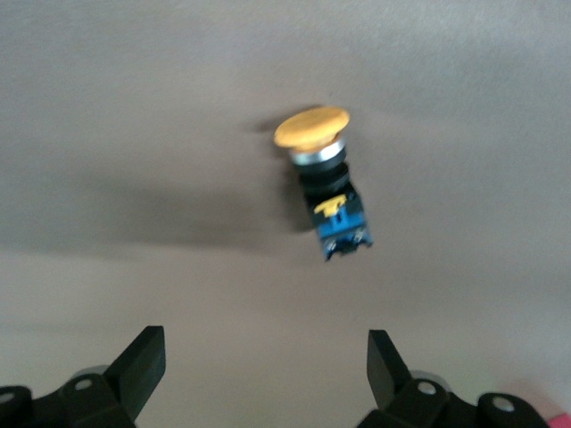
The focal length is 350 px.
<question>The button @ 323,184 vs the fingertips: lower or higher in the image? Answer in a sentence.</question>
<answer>In the image, the button @ 323,184 appears higher than the fingertips.</answer>
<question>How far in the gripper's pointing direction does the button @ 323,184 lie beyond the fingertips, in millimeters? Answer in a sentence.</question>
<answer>The gripper's remaining advance to be level with the button @ 323,184 is 25 mm.</answer>
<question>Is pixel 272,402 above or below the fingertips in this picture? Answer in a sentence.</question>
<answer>In the picture, pixel 272,402 is below the fingertips.</answer>
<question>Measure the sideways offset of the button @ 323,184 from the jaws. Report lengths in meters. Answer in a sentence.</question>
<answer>The left-right offset of the button @ 323,184 with respect to the end effector is 0.029 m to the right.</answer>
